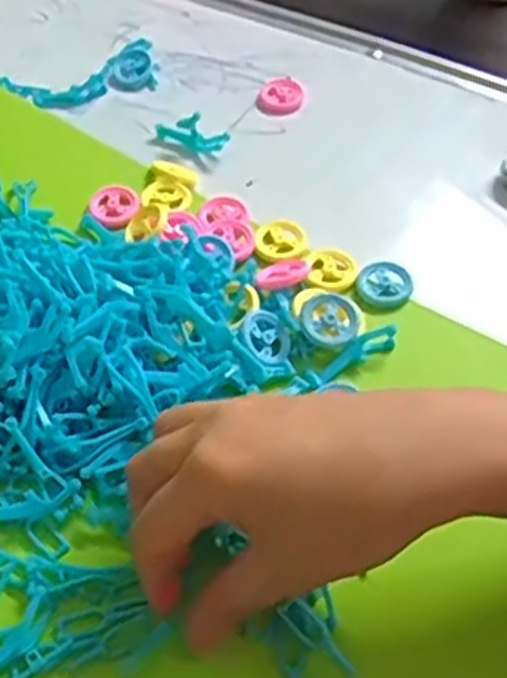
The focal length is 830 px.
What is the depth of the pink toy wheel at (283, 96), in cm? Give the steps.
Edge pixels: (256, 97), (306, 96)
True size ≈ 3.3 cm
Size in the image = √((306 − 256)² + (97 − 96)²) = 50 px
Depth = focal length × true size / size in the image = 830 × 3.3 / 50 = 54.8 cm
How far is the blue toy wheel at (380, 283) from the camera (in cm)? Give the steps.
Edge pixels: (354, 286), (414, 286)
True size ≈ 3.1 cm
Size in the image = 414 − 354 = 60 px
Depth = focal length × true size / size in the image = 830 × 3.1 / 60 = 42.9 cm
